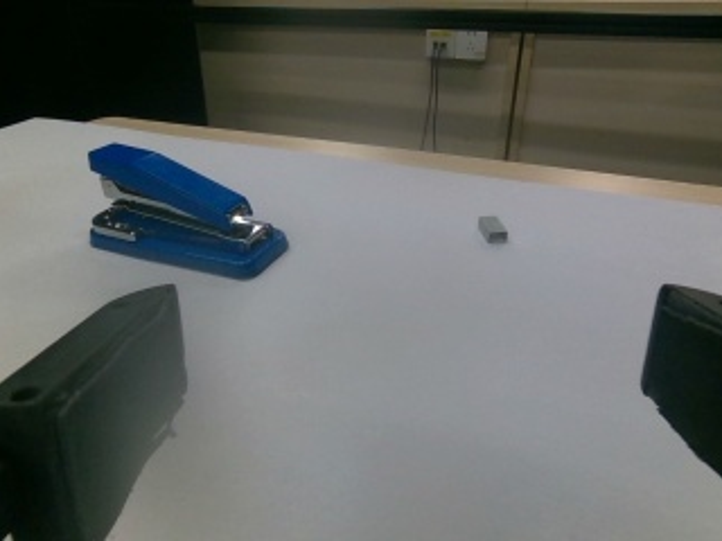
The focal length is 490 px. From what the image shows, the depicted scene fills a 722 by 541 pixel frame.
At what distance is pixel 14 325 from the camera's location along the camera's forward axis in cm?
26.0

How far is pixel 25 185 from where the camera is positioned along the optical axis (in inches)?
16.85

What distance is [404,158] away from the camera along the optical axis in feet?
1.71

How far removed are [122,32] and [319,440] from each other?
3.841ft

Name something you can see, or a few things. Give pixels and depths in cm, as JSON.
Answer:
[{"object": "wall socket", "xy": [456, 43], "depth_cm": 135.9}]

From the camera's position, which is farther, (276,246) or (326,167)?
(326,167)

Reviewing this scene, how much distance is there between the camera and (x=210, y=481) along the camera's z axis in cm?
18.0

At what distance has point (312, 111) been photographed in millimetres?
1595

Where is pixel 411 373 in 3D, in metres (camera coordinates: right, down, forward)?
(0.023, 0.047, 0.222)

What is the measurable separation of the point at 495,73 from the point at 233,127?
2.955 feet

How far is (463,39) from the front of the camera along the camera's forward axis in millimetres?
1350

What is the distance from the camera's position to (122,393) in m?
0.07

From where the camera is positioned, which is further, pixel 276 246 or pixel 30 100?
pixel 30 100

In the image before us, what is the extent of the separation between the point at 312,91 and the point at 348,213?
1.32 metres

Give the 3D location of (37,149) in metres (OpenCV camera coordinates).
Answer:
(-0.336, -0.125, 0.510)

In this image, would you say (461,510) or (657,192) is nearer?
(461,510)

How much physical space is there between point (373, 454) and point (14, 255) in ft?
0.93

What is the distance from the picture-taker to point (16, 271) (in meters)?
0.31
